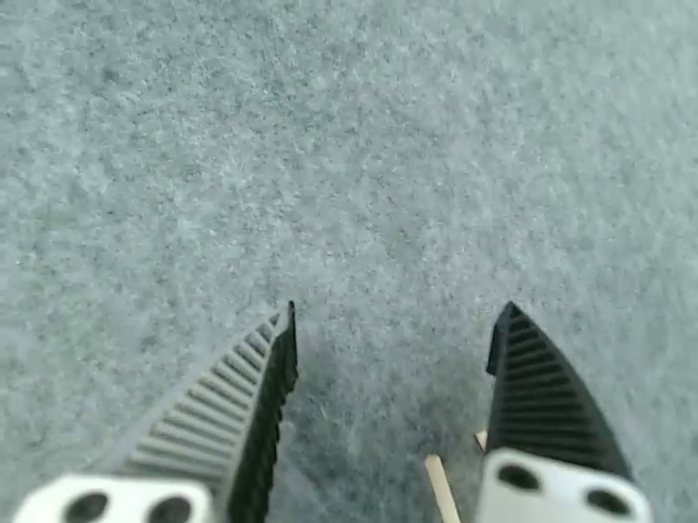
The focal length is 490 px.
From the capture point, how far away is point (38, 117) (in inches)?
6.09

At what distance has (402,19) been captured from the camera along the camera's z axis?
0.22 metres

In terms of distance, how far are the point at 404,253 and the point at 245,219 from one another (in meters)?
0.06

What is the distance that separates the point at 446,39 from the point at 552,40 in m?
0.07

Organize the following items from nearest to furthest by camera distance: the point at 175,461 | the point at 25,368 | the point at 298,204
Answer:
the point at 175,461, the point at 25,368, the point at 298,204

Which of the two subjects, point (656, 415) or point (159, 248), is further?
point (656, 415)

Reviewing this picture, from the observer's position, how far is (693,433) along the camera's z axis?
0.23 metres

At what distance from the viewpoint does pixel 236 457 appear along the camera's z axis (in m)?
0.08

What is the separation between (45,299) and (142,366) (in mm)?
34

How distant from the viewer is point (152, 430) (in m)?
0.09

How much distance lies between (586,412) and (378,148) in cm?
13.6

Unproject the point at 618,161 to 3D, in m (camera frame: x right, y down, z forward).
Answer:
(0.139, -0.052, 0.254)

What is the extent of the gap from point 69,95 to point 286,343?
0.11 meters

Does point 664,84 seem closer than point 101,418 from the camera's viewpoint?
No

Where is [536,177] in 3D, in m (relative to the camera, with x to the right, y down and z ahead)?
(0.087, -0.040, 0.229)

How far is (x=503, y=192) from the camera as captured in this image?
218mm

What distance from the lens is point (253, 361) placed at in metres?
0.11

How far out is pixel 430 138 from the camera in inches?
8.24

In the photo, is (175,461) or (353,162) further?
(353,162)

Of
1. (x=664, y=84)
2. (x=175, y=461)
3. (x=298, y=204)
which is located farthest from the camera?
(x=664, y=84)

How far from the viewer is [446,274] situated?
0.20 metres

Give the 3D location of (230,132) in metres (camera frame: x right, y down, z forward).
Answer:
(-0.042, -0.047, 0.177)
